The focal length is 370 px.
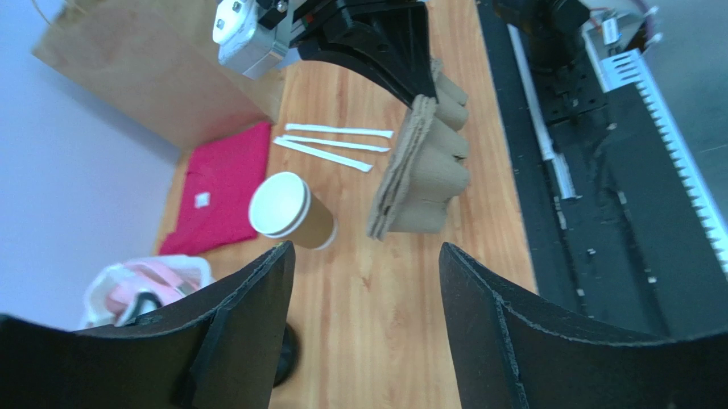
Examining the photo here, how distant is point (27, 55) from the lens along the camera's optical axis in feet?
2.05

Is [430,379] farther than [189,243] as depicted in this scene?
No

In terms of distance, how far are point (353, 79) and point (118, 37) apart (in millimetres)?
375

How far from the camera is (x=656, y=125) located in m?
0.39

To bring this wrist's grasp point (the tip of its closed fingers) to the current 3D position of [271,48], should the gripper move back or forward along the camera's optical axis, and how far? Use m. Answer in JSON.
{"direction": "forward", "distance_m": 0.051}

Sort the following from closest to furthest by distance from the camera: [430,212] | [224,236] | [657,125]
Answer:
[430,212], [657,125], [224,236]

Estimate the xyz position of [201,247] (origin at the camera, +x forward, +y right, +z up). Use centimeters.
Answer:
(65.7, -29.9, -7.0)

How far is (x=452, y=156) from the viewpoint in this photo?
0.945 feet

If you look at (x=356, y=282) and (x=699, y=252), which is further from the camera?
(x=356, y=282)

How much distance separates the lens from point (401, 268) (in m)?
0.47

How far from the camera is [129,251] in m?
0.72

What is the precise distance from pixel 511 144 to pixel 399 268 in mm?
218

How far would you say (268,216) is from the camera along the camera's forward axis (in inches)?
18.74

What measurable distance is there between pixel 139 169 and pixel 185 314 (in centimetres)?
82.4

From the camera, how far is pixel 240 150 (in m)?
0.72

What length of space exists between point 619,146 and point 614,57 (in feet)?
0.43

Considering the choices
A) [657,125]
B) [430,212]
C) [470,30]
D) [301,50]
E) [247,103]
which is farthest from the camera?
[247,103]

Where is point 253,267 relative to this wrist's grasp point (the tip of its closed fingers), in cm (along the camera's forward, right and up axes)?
(-3.6, -3.5, 0.1)

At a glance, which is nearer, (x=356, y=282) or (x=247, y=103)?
(x=356, y=282)

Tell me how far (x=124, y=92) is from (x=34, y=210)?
9.64 inches

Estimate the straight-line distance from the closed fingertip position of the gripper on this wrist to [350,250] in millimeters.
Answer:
377

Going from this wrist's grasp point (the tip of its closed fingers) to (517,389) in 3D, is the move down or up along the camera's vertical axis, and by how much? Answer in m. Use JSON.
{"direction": "down", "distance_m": 0.017}

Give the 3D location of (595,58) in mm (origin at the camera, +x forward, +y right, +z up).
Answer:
(460, 285, 189)

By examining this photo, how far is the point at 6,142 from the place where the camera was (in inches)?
22.70

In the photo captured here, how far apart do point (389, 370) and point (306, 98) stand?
51.8cm

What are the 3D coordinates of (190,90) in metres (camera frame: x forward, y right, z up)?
(0.656, -0.319, 0.211)

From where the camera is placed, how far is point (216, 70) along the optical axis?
2.023 ft
